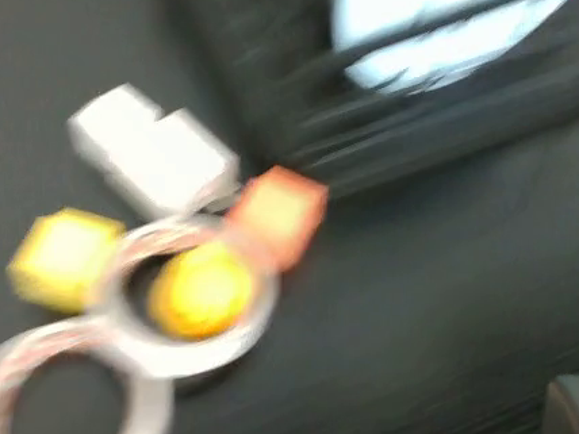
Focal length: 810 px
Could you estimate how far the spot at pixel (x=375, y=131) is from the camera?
553 millimeters

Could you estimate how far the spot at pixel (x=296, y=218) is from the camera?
489 millimeters

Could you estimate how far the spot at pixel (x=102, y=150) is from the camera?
524 millimeters

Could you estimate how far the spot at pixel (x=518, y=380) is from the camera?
471 millimeters

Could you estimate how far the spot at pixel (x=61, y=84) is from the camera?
586 millimeters

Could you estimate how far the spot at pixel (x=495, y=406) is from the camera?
461 millimeters

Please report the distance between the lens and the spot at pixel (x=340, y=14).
497 millimeters

